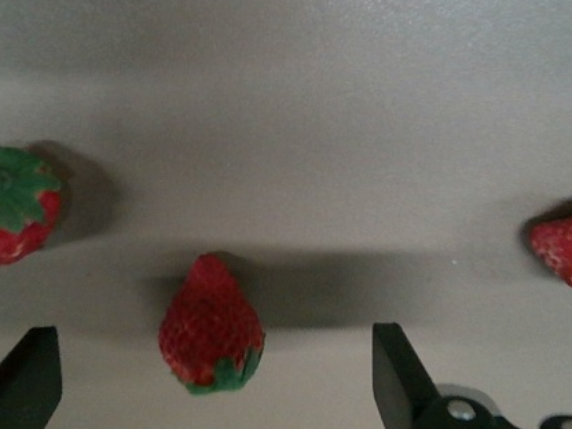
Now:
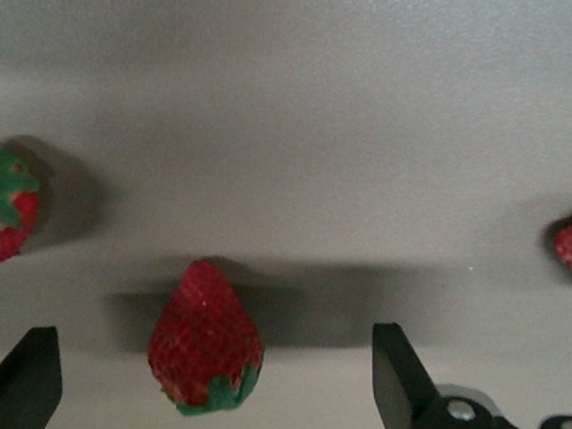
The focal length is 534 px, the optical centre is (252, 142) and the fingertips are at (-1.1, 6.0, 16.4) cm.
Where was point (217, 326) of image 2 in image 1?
[222, 313]
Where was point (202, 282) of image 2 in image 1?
[208, 274]
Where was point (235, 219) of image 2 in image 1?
[239, 216]
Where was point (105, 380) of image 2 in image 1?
[120, 360]
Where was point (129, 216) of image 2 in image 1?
[142, 213]
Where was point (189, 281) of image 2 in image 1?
[196, 273]
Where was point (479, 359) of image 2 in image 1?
[464, 347]
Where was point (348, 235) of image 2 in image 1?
[341, 231]
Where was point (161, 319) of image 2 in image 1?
[171, 307]
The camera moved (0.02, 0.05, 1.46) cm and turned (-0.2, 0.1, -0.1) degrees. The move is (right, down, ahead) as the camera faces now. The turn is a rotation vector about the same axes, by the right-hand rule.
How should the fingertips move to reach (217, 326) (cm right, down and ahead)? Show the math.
Same point in image 1: (222, 313)
Lens distortion: small
Corrected for the turn = (222, 313) rotated by (0.2, -0.1, 0.1) degrees = (221, 311)
Parallax in y = 311 - 326 = -15 px
Pixels from centre = 311 - 142 = 169 px
Depth = (focal length * move down - pixels from centre * move ahead) / parallax = (534 * 0.05 - 169 * 1.46) / (-15) = (26.7 - 246.74) / (-15) = -220.04 / (-15) = 14.7 cm
Right of the camera = (x - centre x) * depth / focal length = (217 - 252) * 14.7 / 534 = -1.0 cm
Down from the camera = (y - centre y) * depth / focal length = (326 - 142) * 14.7 / 534 = 5.1 cm
Offset = (right, down, depth) - fingertips = (-1.0, 5.1, 14.7) - (-1.1, 6.0, 16.4) = (0.1, -0.9, -1.7) cm
Between the fingers? maybe
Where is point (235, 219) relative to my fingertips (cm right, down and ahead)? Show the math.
Same point in image 1: (239, 216)
Lens distortion: small
Corrected for the turn = (239, 216) rotated by (0.2, -0.1, 0.1) degrees = (238, 214)
Parallax in y = 214 - 219 = -5 px, too small to triangulate
Depth ≈ 14.7 cm
Right of the camera = (x - centre x) * depth / focal length = (235 - 252) * 14.7 / 534 = -0.5 cm
Down from the camera = (y - centre y) * depth / focal length = (219 - 142) * 14.7 / 534 = 2.1 cm
Offset = (right, down, depth) - fingertips = (-0.5, 2.1, 14.7) - (-1.1, 6.0, 16.4) = (0.6, -3.9, -1.7) cm
Between the fingers? no
